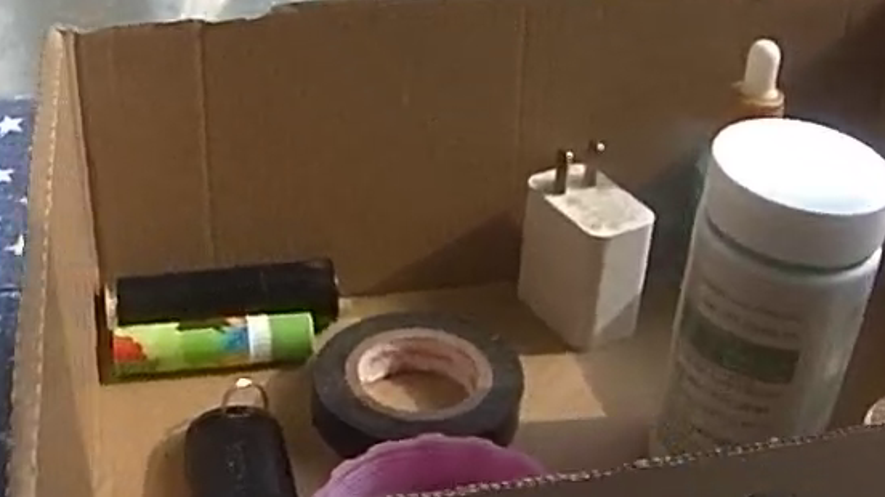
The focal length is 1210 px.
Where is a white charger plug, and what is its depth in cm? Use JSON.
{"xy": [589, 234], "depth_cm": 37.7}
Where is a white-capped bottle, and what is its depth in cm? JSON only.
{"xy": [794, 197], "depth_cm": 28.1}
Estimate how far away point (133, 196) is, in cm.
39.1
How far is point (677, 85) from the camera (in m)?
0.404
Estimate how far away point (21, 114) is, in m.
0.542
